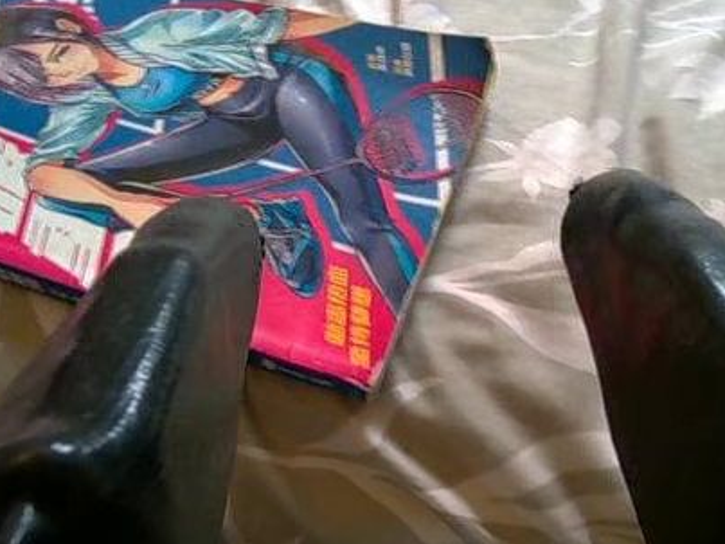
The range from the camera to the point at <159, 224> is 8.1 centimeters.
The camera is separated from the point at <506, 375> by 24.2 centimeters.
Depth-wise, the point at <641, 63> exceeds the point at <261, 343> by 8.0 centimeters.
